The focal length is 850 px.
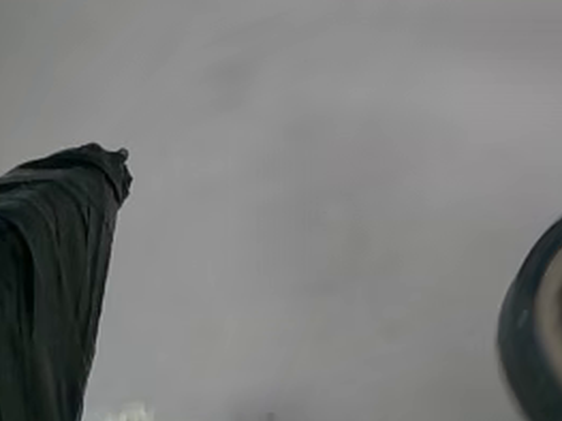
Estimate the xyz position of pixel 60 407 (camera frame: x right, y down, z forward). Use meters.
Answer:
(-0.021, 0.019, 0.084)

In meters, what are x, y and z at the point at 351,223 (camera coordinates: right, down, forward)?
(0.012, 0.002, 0.147)

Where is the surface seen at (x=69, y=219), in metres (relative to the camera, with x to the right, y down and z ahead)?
(-0.021, 0.001, 0.086)

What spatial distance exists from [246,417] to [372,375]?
0.81 inches

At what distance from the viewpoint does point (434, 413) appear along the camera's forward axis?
0.132m

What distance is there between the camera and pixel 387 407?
133 mm

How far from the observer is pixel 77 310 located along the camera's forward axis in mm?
88

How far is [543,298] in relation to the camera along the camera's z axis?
0.435ft

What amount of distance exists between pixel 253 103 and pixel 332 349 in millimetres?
50

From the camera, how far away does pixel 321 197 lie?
0.492ft

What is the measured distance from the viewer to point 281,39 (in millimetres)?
167

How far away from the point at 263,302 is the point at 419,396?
29 millimetres

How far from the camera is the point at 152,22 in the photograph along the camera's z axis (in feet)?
0.564

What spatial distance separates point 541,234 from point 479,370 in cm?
2.6

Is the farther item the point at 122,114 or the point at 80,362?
the point at 122,114

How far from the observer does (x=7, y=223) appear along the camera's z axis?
0.076 metres

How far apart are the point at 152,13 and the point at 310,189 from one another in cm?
5.4

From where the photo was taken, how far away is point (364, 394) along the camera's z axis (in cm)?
13.4

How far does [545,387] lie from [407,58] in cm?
6.7
